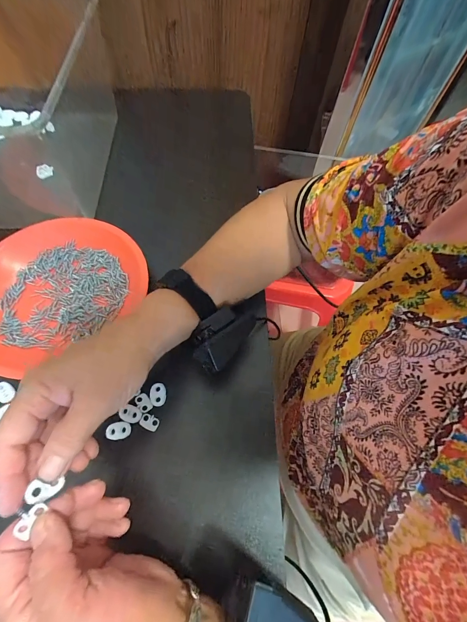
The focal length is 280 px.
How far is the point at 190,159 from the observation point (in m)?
0.680

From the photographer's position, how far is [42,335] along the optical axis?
0.306m

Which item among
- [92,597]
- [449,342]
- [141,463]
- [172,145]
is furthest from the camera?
[172,145]

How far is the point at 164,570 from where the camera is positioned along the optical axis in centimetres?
19.5

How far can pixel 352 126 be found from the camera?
2.395 ft

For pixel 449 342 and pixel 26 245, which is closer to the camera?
pixel 449 342

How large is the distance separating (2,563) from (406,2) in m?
0.858

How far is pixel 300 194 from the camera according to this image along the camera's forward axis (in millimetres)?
283

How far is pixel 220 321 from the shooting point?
0.253 metres

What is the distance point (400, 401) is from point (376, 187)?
0.525 feet

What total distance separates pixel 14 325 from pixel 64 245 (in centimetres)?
11.0

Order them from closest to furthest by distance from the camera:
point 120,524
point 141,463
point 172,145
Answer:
point 120,524
point 141,463
point 172,145

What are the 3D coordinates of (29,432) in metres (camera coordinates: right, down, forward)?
(-0.132, 0.079, 0.183)

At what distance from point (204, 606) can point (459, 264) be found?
272mm

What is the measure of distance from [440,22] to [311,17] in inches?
16.10

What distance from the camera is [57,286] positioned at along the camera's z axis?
0.331m

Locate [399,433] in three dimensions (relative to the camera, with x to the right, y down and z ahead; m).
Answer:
(0.117, 0.086, 0.198)

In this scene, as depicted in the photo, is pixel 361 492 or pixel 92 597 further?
pixel 361 492

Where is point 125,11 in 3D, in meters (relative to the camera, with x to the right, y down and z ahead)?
(-0.189, -0.524, 0.491)

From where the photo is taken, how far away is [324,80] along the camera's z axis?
0.715 m

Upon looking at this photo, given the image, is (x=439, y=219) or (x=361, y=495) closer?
(x=439, y=219)

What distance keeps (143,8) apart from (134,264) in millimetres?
450

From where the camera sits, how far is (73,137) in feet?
1.636
